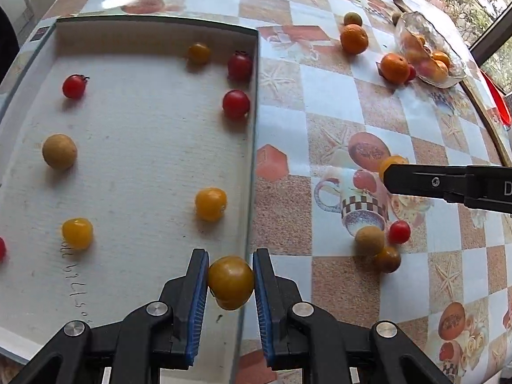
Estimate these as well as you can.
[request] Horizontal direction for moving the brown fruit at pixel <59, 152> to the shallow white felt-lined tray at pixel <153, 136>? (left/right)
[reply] Right.
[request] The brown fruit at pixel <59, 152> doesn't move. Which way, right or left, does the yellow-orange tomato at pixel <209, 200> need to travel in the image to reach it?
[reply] Left.
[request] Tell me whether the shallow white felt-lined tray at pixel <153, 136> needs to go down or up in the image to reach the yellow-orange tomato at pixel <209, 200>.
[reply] Down.
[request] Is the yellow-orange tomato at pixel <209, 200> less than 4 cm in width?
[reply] Yes.
